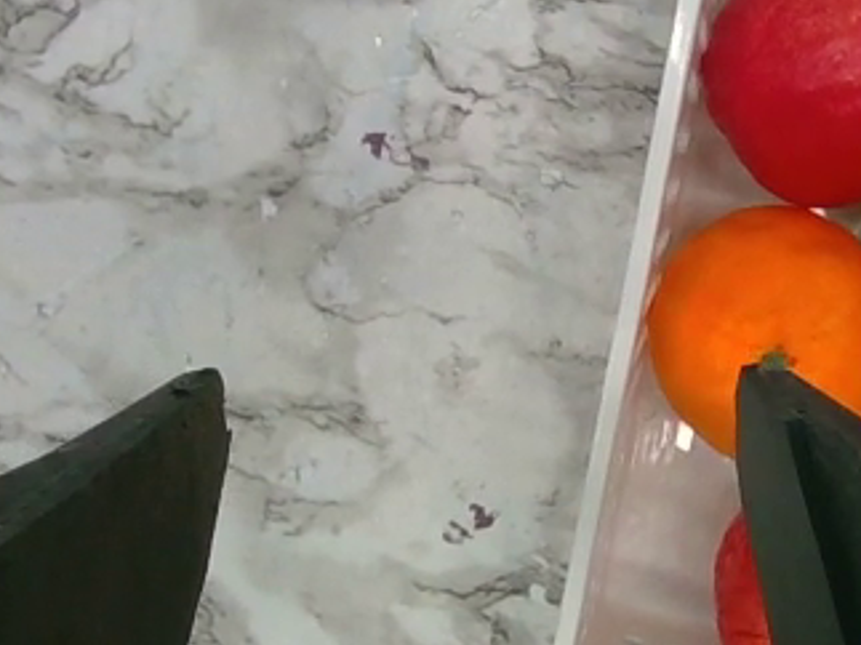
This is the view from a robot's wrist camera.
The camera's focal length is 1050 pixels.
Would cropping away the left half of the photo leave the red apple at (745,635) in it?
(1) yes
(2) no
1
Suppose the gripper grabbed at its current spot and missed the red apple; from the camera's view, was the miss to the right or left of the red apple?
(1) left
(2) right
1
